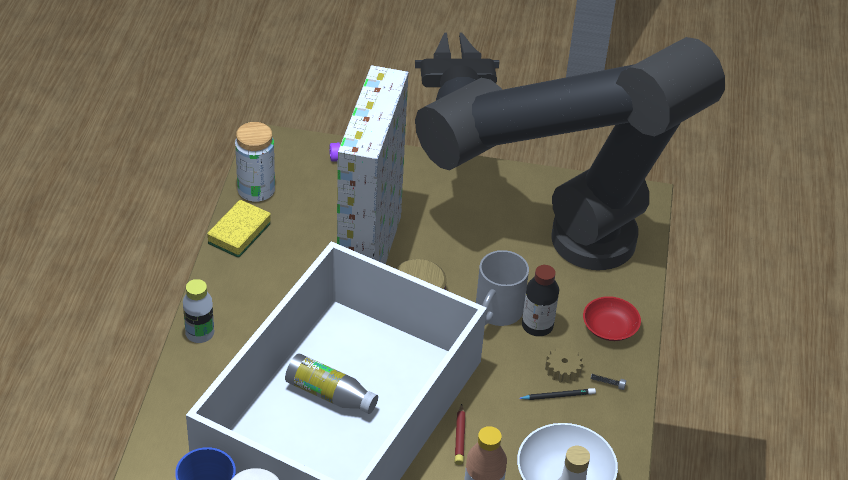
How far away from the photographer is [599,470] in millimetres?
2226

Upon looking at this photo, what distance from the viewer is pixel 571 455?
197.0cm

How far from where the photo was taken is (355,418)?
7.490 feet

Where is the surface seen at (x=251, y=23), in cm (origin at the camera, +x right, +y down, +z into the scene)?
(-48.1, -60.4, 443.4)

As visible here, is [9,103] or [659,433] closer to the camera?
[659,433]

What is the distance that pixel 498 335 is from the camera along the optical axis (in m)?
2.411

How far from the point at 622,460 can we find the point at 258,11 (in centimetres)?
252.8

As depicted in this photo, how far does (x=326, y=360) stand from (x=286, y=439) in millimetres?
156

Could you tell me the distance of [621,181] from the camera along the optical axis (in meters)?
2.382

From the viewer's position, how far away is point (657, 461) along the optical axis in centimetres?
343.2

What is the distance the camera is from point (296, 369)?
2.288 meters

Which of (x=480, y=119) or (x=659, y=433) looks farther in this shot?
(x=659, y=433)

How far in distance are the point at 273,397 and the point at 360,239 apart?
26.4cm

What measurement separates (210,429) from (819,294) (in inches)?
82.35

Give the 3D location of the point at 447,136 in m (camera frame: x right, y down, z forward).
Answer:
(0.035, -0.154, 2.358)

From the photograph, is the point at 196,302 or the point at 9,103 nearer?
the point at 196,302

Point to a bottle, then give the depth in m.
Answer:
[541,302], 2.359 m

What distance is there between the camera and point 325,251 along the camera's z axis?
2.351m

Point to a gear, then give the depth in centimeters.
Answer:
[564, 364], 235.2 centimeters
